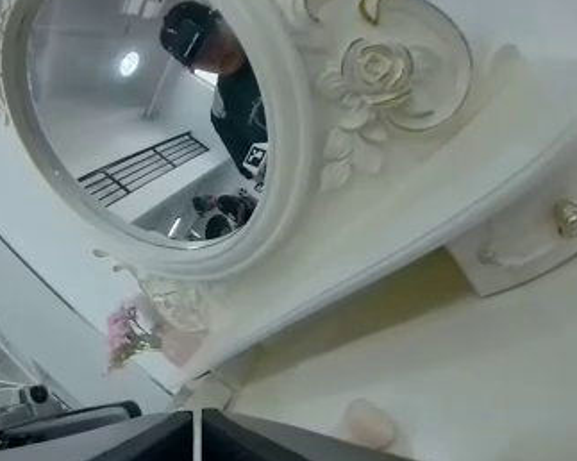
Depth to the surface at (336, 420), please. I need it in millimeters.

~232 mm

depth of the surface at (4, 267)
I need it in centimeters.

~67.9 cm

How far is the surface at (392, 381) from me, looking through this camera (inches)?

~9.0 in

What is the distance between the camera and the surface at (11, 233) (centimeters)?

~69.9 cm

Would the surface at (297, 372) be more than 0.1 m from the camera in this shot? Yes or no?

yes

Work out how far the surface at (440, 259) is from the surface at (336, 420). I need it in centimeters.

~20.6 cm

